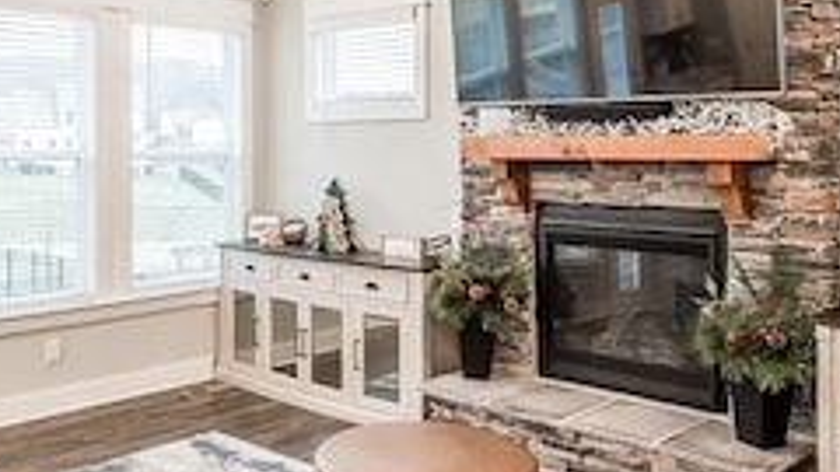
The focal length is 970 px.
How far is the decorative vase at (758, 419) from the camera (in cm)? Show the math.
Endpoints: (756, 383), (756, 448)
Real span ≈ 24.6 cm
Apparent span = 448 - 383 = 65 px
Distance = focal length * real span / apparent span = 970 * 24.6 / 65 = 367.1 cm
